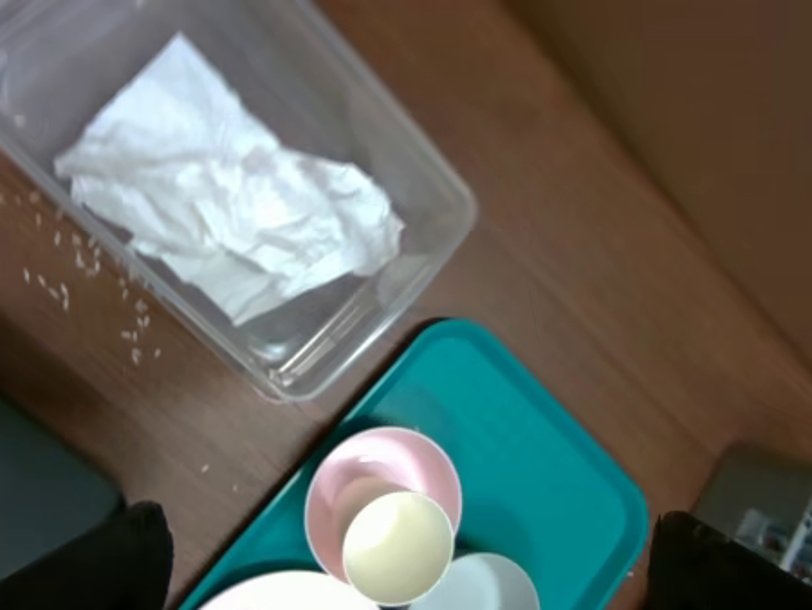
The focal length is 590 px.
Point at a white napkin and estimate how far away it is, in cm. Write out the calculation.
Pixel: (264, 219)
Edges: (109, 105), (336, 277)
Size in pixels = sqrt((336 - 109)^2 + (277 - 105)^2) = 285 px
True size: about 17.9 cm
Depth = focal length * true size / size in pixels = 590 * 17.9 / 285 = 37.1 cm
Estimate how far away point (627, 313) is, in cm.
56.9
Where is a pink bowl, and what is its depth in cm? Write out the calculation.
Pixel: (388, 459)
Edges: (305, 528), (451, 462)
Size in pixels = sqrt((451 - 305)^2 + (528 - 462)^2) = 160 px
True size: about 11.7 cm
Depth = focal length * true size / size in pixels = 590 * 11.7 / 160 = 43.1 cm
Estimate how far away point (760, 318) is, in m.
0.626
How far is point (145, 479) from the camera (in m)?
0.416
